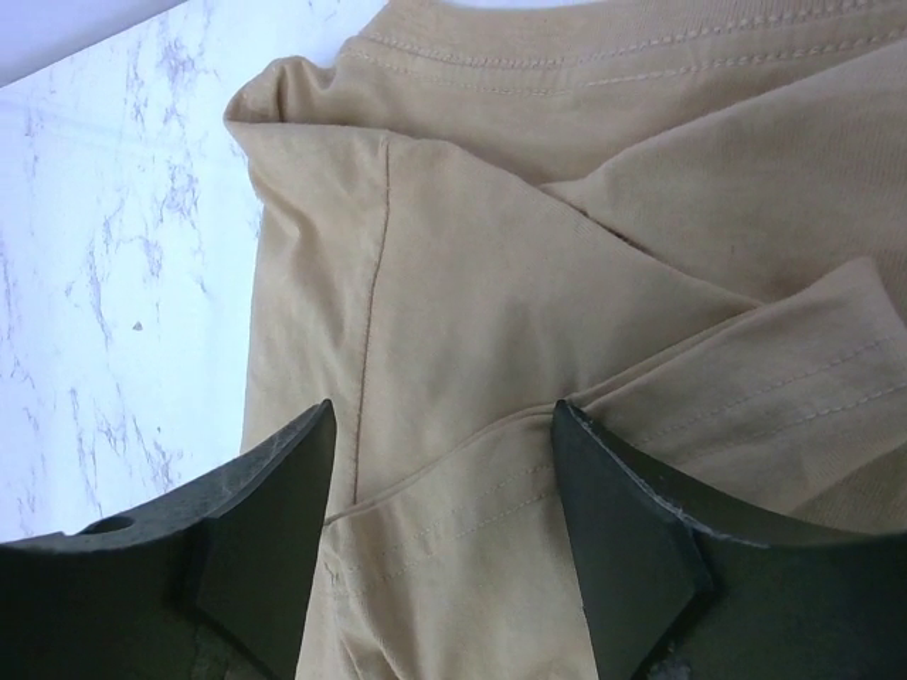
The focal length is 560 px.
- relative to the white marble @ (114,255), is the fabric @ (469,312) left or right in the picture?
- Right.
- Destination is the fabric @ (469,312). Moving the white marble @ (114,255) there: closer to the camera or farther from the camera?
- Closer.
